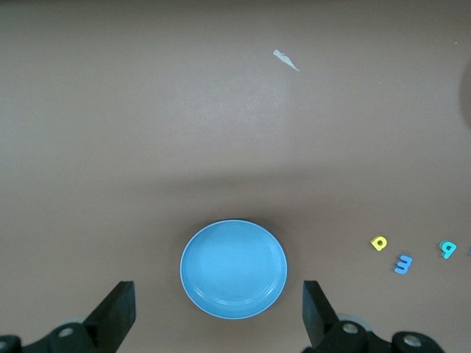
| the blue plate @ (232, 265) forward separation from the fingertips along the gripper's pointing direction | 37 cm |
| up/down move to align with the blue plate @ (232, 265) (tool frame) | down: 13 cm |
